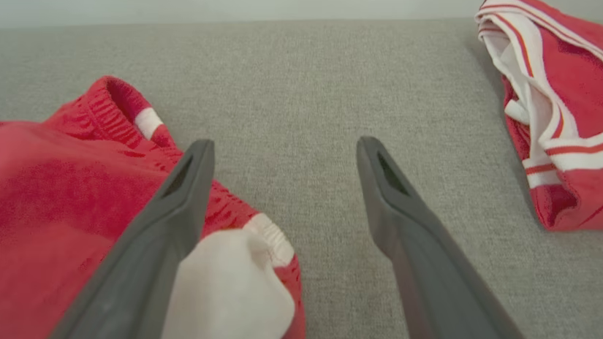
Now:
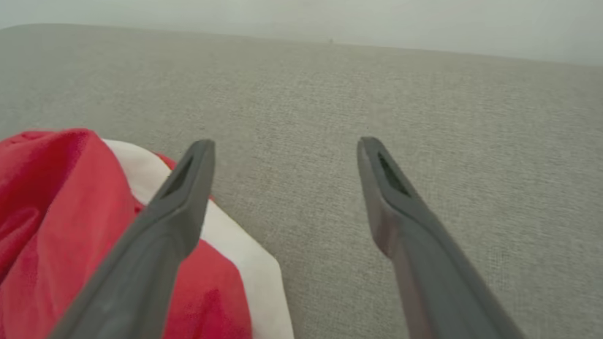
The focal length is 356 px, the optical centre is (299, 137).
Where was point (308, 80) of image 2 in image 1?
[141, 59]
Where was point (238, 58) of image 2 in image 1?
[66, 46]
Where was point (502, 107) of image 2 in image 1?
[335, 63]
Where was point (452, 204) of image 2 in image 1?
[273, 164]
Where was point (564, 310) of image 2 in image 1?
[373, 251]
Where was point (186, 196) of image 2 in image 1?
on the gripper
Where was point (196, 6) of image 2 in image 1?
out of view
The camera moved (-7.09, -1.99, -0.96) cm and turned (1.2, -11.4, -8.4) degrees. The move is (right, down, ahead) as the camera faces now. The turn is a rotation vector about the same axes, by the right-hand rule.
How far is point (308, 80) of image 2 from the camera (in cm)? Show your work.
In image 1: (141, 59)
Lens distortion: small
With the camera's turn undone = (141, 59) rotated by (-1.2, 11.4, 8.4) degrees = (232, 55)
Parallax in x = 232 - 308 = -76 px
Pixels from centre = 232 - 299 = -67 px
Depth = (focal length * move right - pixels from centre * move ahead) / parallax = (356 * (-7.09) - (-67) * (-0.96)) / (-76) = (-2524.04 - 64.32) / (-76) = -2588.36 / (-76) = 34.1 cm
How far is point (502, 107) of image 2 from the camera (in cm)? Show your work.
In image 1: (335, 63)
Lens distortion: small
With the camera's turn undone = (335, 63) rotated by (-1.2, 11.4, 8.4) degrees = (419, 79)
Parallax in x = 419 - 502 = -83 px
Pixels from centre = 419 - 299 = 120 px
Depth = (focal length * move right - pixels from centre * move ahead) / parallax = (356 * (-7.09) - 120 * (-0.96)) / (-83) = (-2524.04 - (-115.2)) / (-83) = -2408.84 / (-83) = 29.0 cm
